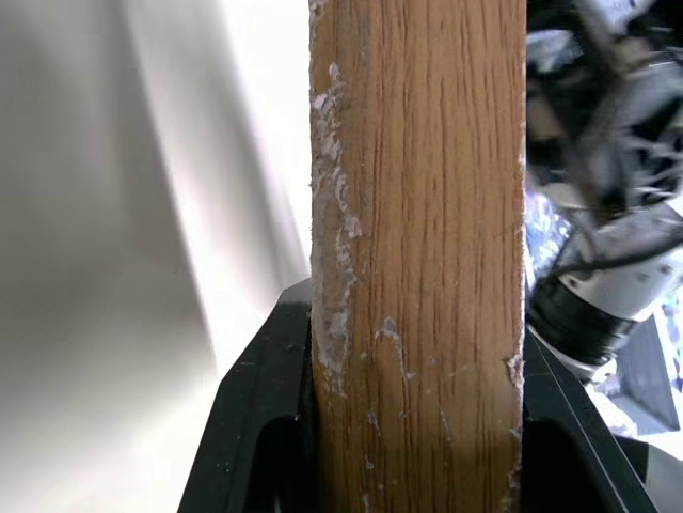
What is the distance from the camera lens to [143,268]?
13.1 centimetres

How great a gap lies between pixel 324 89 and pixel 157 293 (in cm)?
10.0

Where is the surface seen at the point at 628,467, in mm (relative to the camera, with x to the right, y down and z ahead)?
(38, 28, 55)

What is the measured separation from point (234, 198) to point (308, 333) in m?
0.129

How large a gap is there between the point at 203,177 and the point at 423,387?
0.441ft

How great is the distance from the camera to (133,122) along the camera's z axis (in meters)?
0.129

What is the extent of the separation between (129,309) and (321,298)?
0.086 meters

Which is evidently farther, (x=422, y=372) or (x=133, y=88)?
(x=133, y=88)

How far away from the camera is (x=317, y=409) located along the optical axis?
6.3 centimetres

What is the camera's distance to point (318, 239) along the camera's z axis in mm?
61

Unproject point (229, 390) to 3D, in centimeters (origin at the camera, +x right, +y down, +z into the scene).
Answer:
(-1.7, 2.1, 6.5)

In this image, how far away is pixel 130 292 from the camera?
0.408 feet

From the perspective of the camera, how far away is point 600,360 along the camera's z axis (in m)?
0.289

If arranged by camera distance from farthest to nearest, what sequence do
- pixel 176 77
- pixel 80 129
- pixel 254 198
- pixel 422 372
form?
pixel 254 198 → pixel 176 77 → pixel 80 129 → pixel 422 372

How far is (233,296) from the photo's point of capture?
17.7 centimetres

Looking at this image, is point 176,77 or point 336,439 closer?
point 336,439

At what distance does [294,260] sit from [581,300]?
190 mm

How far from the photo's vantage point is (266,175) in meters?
0.229

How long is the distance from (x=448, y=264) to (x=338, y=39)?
0.036m

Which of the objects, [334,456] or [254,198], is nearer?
[334,456]

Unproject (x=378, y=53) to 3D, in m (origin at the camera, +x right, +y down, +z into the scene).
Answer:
(0.005, -0.029, 0.060)

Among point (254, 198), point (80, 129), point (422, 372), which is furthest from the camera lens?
point (254, 198)

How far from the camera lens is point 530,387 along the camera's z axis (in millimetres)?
66
